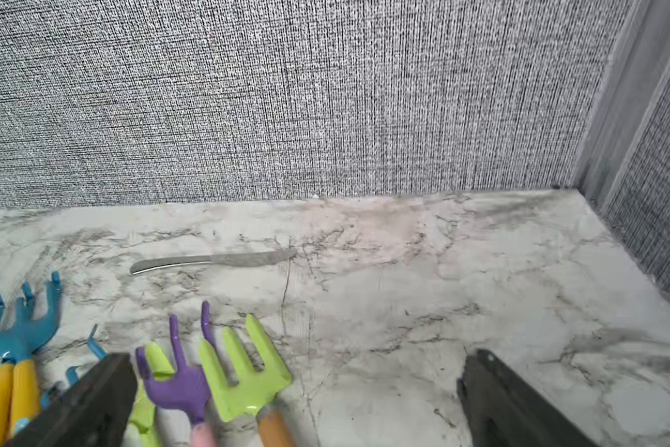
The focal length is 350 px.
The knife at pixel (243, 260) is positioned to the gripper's left.
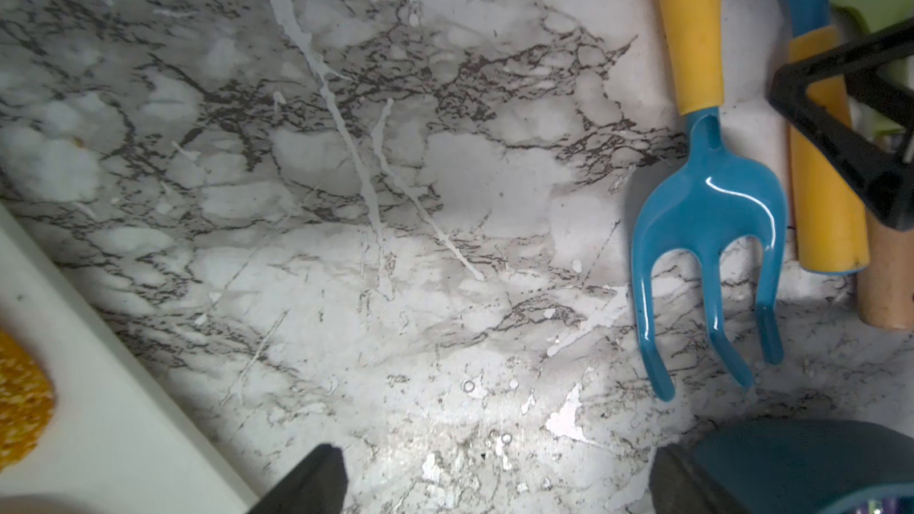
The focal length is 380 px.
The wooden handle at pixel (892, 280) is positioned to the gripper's right.
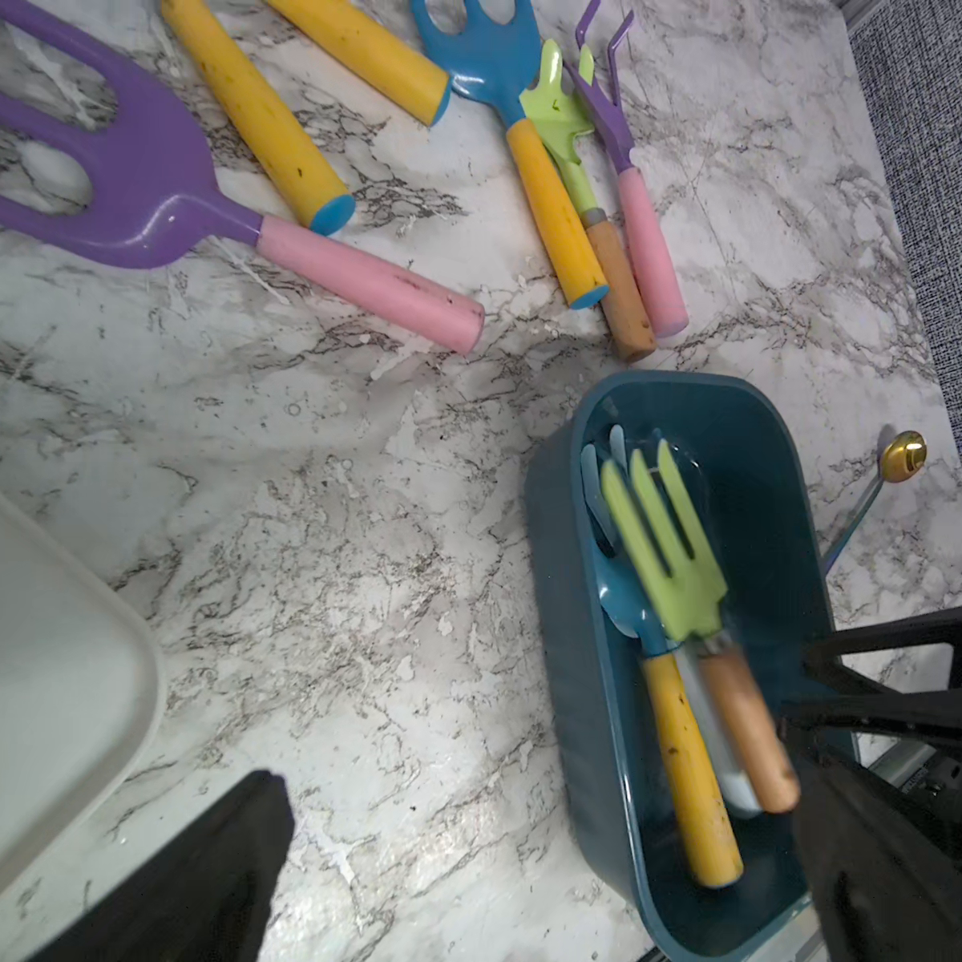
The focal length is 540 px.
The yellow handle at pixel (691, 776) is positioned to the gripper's right.
